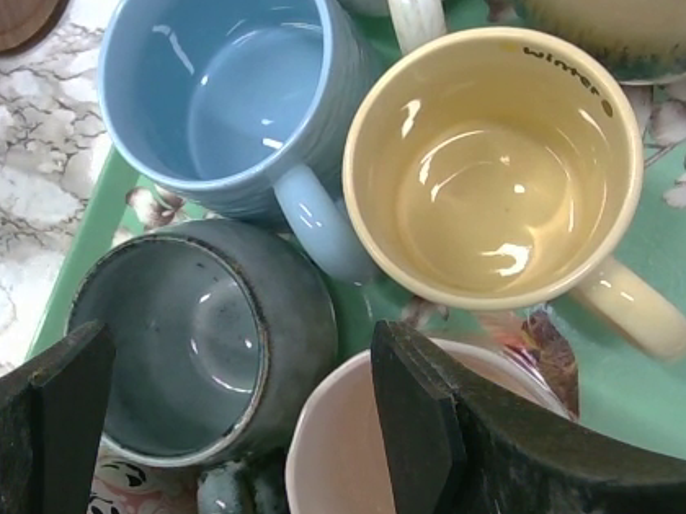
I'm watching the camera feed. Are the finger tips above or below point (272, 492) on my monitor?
Above.
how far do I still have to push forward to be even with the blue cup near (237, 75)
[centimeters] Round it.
18 centimeters.
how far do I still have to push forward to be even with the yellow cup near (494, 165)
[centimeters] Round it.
11 centimeters.
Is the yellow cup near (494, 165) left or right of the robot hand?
Right.
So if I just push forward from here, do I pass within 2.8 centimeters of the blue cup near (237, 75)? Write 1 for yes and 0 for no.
0
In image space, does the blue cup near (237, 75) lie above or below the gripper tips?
Above.
